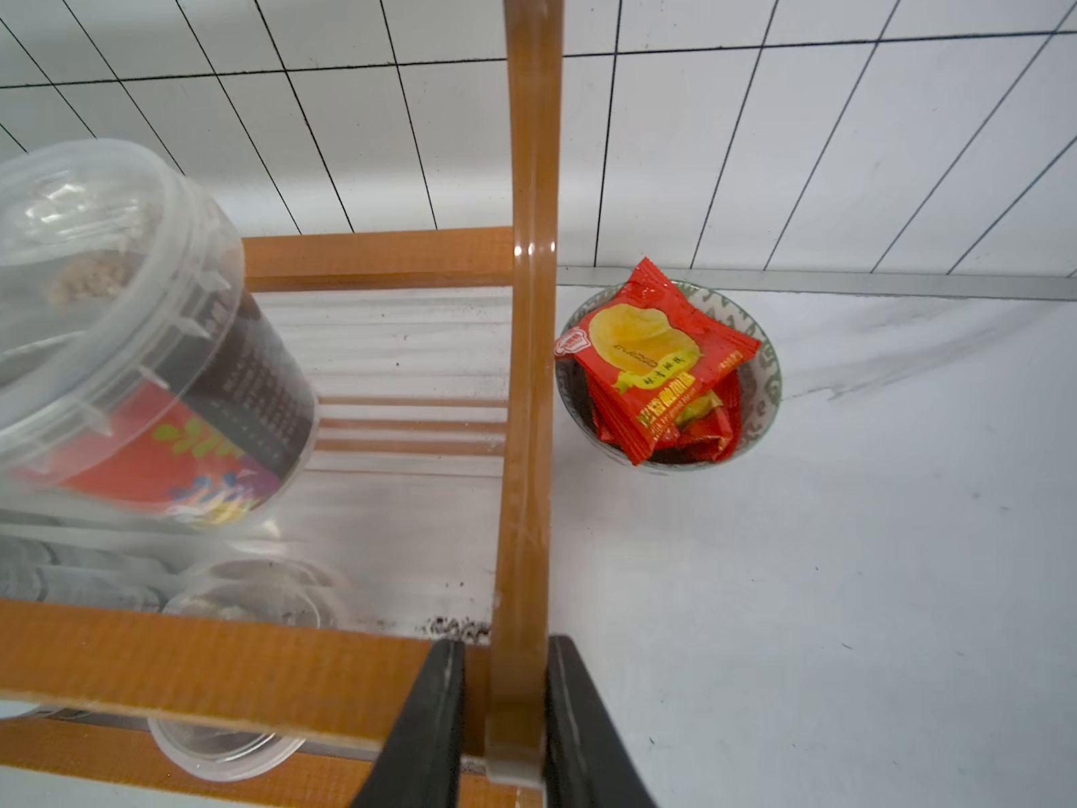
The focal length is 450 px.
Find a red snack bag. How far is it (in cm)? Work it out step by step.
Pixel: (651, 349)
Endpoints: (603, 306), (694, 400)
Size in the image = √((694 − 603)² + (400 − 306)²) = 131 px
Real size ≈ 7.3 cm
Depth = focal length × real size ÷ size in the image = 450 × 7.3 ÷ 131 = 25.1 cm
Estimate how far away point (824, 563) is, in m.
0.244
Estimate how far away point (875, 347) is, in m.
0.306
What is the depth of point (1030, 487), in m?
0.251
